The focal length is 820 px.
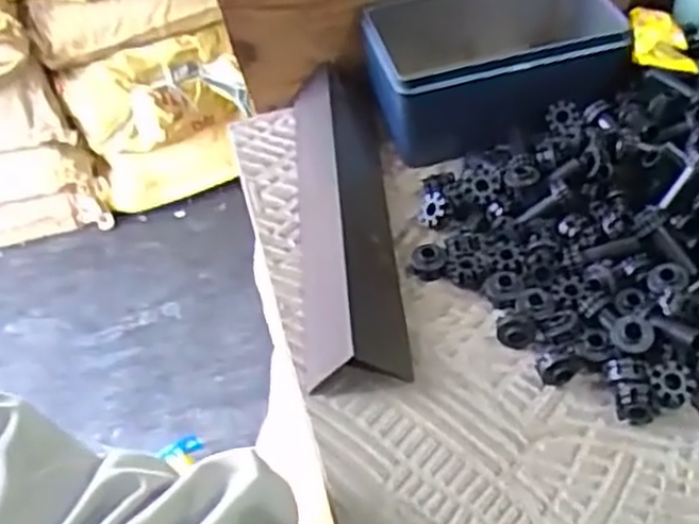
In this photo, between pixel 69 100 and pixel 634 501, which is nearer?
pixel 634 501

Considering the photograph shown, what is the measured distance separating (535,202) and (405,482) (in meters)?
0.17

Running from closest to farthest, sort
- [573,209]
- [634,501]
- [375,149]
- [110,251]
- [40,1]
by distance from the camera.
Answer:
[634,501]
[573,209]
[375,149]
[40,1]
[110,251]

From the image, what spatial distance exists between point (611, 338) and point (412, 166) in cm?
18.2

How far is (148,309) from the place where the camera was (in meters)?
1.63

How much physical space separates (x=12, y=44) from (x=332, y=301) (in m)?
1.36

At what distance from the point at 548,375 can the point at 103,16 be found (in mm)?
1493

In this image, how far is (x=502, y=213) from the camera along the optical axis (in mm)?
436

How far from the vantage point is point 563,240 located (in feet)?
1.37

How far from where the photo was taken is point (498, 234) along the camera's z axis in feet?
1.40

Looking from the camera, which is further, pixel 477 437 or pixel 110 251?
pixel 110 251

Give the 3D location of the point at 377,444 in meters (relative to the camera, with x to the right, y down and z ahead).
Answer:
(0.013, 0.081, 0.363)

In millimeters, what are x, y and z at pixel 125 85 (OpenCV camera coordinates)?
(-443, -352, 1690)

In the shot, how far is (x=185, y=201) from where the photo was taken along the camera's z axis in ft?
6.19

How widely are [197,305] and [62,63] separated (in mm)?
553

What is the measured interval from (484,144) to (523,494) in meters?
0.23

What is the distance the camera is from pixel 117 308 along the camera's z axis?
66.19 inches

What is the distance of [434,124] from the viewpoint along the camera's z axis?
1.571 ft

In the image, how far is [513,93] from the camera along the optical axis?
0.47 m

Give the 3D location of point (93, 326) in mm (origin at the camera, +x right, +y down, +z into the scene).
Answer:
(-504, 129, 1682)

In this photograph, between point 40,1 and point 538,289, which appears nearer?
point 538,289

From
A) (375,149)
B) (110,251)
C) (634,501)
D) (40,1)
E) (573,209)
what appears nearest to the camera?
(634,501)

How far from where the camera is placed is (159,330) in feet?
5.23
